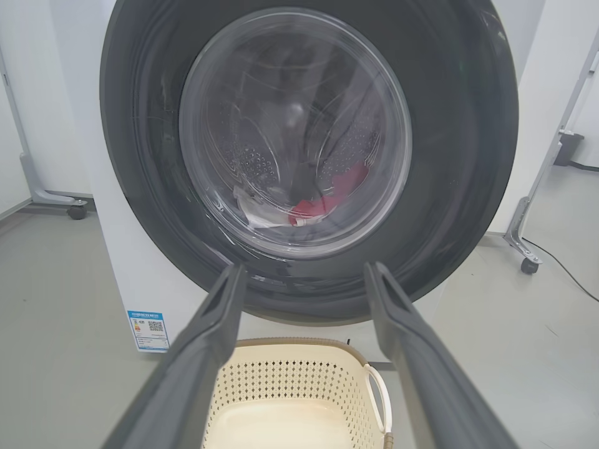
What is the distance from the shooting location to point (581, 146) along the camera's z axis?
7.776 feet

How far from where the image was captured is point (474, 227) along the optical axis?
34.5 cm

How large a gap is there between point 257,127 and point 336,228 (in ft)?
0.596

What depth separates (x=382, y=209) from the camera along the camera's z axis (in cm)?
43.0

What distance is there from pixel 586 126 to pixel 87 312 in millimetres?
3336

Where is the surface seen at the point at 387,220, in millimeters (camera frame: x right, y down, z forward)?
(122, -5, 425)

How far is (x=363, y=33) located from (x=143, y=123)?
278mm

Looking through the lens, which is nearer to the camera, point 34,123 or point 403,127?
point 403,127

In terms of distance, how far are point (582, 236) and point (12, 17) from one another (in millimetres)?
2123

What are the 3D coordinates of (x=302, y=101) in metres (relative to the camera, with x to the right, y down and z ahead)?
(0.005, -0.165, 0.415)

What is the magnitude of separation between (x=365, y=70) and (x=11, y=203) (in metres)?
1.108

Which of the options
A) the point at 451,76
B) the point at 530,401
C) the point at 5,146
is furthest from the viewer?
the point at 5,146

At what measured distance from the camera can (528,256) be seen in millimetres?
1005

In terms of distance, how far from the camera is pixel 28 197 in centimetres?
97.3

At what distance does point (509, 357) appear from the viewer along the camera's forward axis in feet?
2.335

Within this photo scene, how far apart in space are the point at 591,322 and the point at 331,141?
3.157 ft

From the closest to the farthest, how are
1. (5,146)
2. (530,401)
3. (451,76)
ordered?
(451,76) < (530,401) < (5,146)

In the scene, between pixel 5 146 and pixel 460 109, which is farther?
pixel 5 146

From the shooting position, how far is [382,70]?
0.375m

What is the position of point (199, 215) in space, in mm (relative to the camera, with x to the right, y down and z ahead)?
(-137, -12, 426)

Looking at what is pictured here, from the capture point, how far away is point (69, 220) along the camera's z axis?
0.921 meters

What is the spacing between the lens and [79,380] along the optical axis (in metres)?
0.510

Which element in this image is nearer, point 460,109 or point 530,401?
point 460,109
